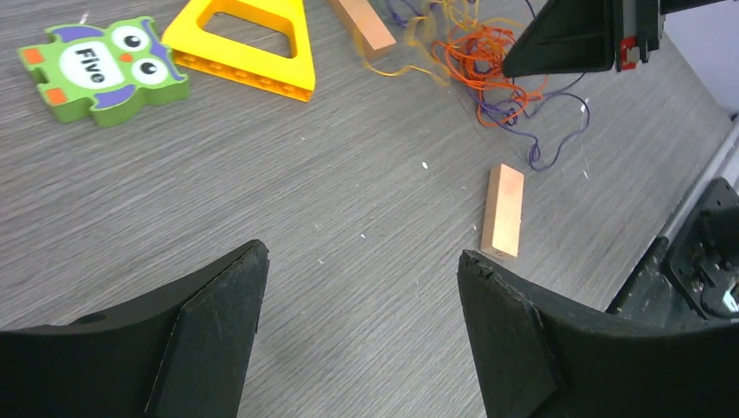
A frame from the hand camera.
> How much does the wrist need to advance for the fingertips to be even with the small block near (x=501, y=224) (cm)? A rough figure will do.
About 9 cm.
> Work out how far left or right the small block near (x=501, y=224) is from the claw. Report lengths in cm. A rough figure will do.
I'd say 10 cm to the right.
